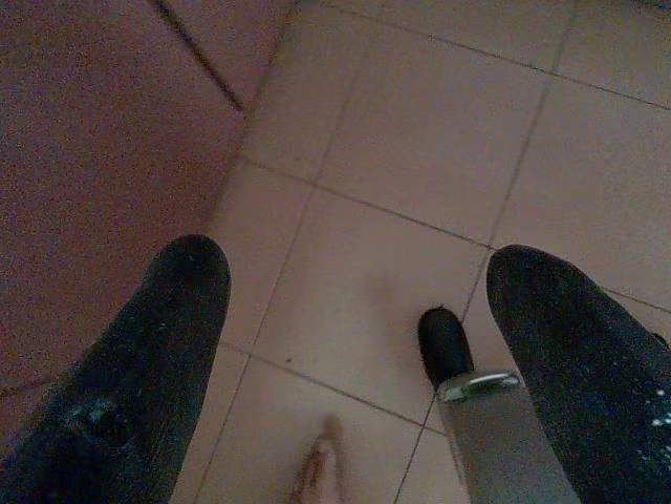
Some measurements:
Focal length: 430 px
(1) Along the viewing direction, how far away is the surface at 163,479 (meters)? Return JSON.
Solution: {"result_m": 0.067}
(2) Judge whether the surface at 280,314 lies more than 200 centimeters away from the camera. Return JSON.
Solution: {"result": false}
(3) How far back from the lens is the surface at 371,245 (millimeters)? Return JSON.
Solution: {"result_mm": 686}
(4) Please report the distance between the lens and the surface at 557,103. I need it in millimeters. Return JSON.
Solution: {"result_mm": 668}
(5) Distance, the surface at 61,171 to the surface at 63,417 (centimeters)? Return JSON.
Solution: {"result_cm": 38.1}
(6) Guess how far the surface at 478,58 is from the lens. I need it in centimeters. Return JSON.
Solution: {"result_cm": 68.6}
